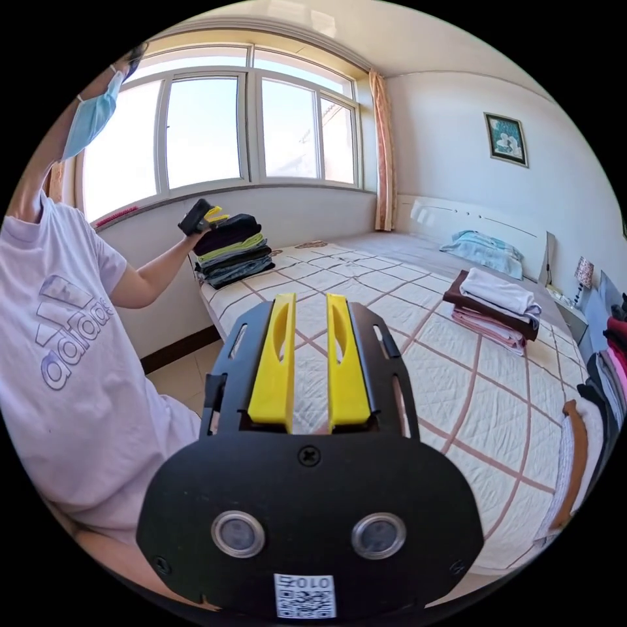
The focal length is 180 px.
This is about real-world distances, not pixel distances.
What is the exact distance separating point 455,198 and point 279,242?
1983 millimetres

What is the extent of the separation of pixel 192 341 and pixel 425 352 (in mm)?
1613

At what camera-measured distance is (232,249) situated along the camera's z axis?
0.81 m

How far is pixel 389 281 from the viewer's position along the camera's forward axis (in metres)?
0.77

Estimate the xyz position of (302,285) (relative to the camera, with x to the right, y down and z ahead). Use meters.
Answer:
(-0.045, -0.154, 0.765)

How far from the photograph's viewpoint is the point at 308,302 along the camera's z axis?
0.63m

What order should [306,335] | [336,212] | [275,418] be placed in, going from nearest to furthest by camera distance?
[275,418] < [306,335] < [336,212]

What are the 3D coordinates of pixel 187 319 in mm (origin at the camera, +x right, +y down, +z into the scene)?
(-999, -19, 1255)

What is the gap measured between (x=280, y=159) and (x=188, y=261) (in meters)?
1.19

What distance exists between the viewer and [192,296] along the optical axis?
3.969ft

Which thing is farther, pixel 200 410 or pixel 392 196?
pixel 392 196

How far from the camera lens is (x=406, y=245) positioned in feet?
4.73

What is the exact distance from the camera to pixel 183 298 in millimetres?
1173

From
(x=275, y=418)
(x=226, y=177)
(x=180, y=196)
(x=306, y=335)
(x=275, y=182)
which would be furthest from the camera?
(x=275, y=182)

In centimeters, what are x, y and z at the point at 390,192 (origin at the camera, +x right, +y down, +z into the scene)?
(88.7, -148.4, 169.0)

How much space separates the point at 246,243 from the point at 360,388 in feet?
3.11

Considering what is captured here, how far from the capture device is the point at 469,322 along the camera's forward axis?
457 mm

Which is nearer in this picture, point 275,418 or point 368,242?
point 275,418

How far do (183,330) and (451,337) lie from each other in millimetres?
1669

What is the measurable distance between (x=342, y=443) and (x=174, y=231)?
1.38 meters

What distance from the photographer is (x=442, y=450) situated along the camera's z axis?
0.679 ft

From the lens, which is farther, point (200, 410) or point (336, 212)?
point (336, 212)

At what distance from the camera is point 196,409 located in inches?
36.53
